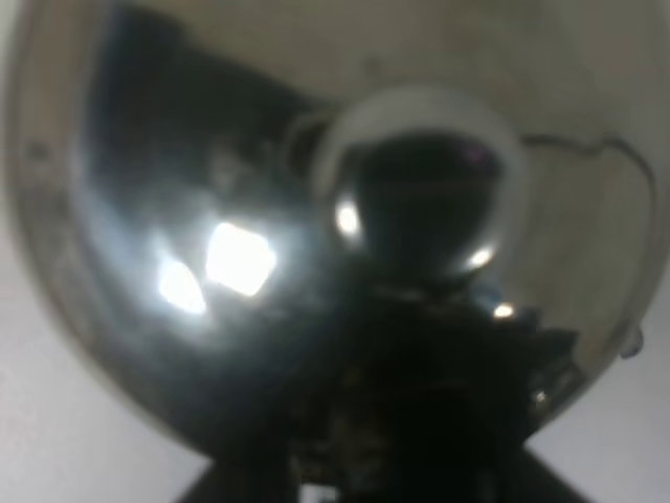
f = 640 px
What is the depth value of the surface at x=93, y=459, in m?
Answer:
Roughly 0.159 m.
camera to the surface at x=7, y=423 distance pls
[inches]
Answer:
Roughly 6.1 in.
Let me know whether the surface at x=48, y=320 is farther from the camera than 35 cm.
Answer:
No.
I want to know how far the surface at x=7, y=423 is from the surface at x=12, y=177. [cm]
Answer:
Roughly 5.9 cm.
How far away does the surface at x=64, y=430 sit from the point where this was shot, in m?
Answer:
Roughly 0.157 m.
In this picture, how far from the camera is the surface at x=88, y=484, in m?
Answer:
Roughly 0.159 m.
